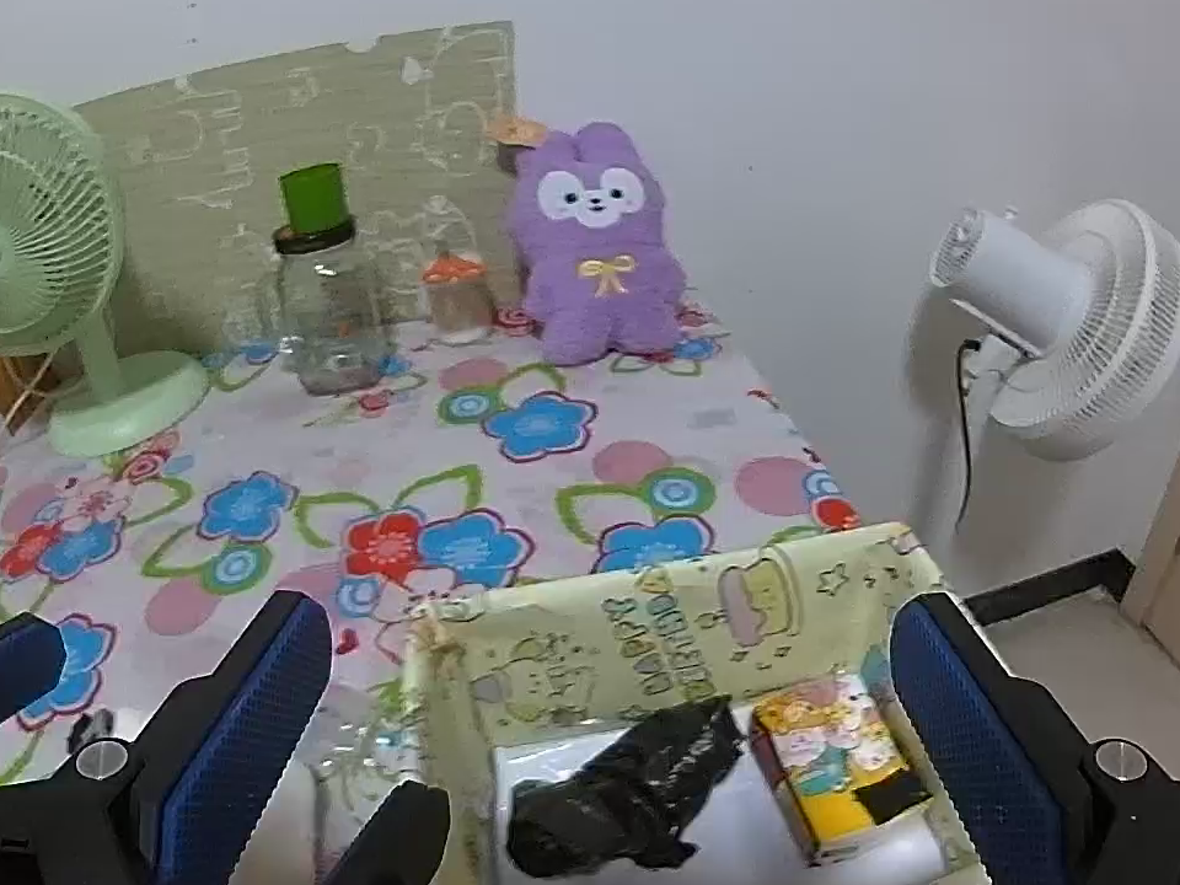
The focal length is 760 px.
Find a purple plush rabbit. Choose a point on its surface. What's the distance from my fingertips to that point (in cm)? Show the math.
Where the fingertips would meet: pixel (615, 602), depth ≈ 12.9 cm
Purple plush rabbit: pixel (604, 280), depth ≈ 61.4 cm
Ahead = object depth − fingertip depth = 61.4 − 12.9 = 48.5 cm
Right of the fingertips ≈ -0.5 cm
Down from the fingertips ≈ -12.8 cm
Straight-line distance = √(ahead² + right² + down²) = √(48.5² + (-0.5)² + (-12.8)²) = 50.2 cm
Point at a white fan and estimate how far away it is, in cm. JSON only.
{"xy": [1089, 309], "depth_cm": 63.3}
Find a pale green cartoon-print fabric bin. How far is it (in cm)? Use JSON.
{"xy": [523, 664], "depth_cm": 27.5}
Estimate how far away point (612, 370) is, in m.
0.623
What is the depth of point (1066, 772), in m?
0.066
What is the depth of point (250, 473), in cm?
51.5
